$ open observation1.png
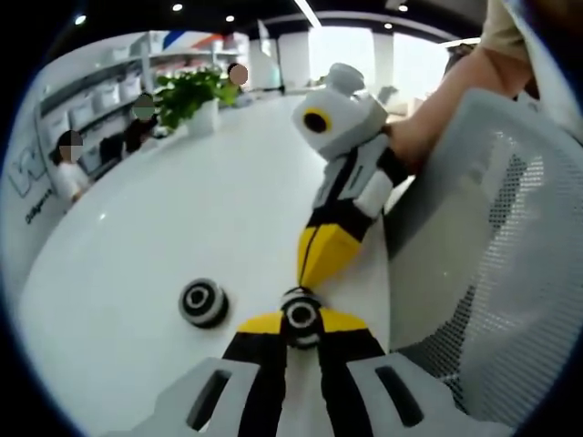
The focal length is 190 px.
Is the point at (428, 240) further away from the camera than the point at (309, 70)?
no
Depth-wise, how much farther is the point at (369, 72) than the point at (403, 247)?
3.117 meters
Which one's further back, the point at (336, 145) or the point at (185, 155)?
the point at (185, 155)
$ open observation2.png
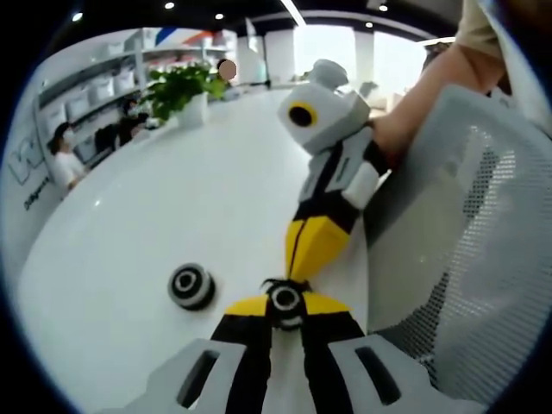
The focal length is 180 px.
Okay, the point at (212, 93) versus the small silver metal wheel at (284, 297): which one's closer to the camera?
the small silver metal wheel at (284, 297)
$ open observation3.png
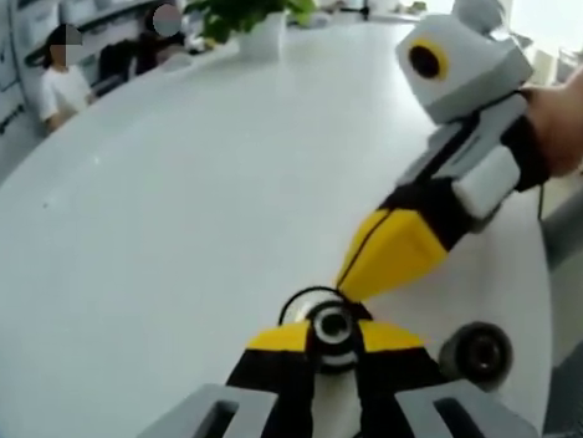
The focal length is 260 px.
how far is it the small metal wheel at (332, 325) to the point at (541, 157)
0.154 meters
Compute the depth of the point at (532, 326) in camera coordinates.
0.108 meters
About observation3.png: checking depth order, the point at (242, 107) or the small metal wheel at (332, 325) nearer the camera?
the small metal wheel at (332, 325)
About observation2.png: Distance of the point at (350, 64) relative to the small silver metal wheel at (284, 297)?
5.159 meters
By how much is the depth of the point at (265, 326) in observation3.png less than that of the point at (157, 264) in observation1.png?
0.036 meters
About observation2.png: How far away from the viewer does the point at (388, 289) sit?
0.152 meters
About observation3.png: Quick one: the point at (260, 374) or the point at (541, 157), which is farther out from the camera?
the point at (541, 157)
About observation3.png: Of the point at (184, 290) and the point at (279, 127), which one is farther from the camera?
the point at (279, 127)
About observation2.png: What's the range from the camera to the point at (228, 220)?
0.214 meters
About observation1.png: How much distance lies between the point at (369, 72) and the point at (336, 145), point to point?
5.001 meters
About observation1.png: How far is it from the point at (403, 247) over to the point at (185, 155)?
0.566 meters
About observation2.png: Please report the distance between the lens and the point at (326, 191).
0.133 meters
